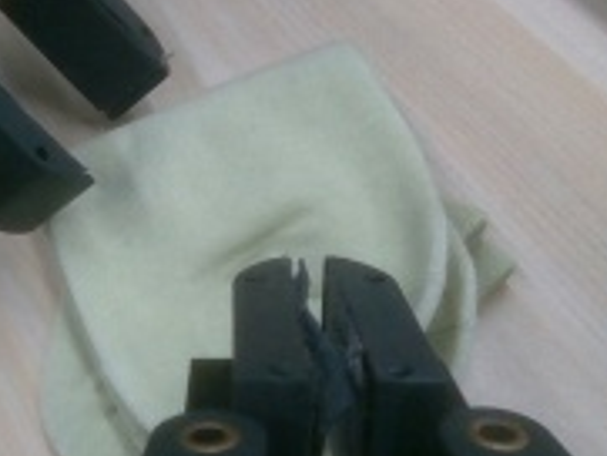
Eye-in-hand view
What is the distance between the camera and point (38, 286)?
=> It's about 16.7 cm away.
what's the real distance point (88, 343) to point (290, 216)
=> Just about 5.2 cm.
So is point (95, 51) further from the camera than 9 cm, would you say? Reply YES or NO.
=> YES
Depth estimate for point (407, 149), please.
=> Point (407, 149) sits about 15.9 cm away.
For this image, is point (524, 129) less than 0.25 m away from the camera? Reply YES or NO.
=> YES
